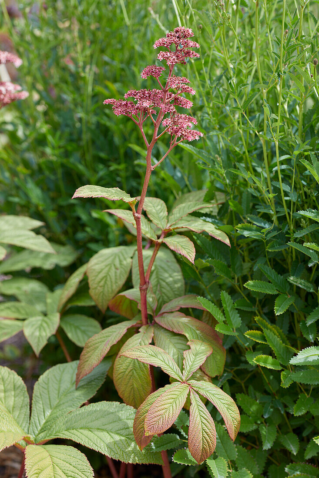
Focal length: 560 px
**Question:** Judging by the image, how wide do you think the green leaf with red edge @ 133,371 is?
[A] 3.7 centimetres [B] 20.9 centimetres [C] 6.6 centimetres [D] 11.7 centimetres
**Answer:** C

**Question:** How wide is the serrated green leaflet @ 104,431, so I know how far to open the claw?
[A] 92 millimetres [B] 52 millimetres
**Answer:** A

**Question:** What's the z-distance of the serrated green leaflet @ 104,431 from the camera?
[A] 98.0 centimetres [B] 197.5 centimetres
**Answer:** A

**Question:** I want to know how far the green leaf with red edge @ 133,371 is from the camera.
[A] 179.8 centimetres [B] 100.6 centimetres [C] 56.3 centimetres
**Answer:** B

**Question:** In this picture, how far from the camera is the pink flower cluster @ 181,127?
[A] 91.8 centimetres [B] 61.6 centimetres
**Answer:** A

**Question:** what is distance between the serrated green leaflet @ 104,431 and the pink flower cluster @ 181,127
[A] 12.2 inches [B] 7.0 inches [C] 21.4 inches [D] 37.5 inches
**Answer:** C

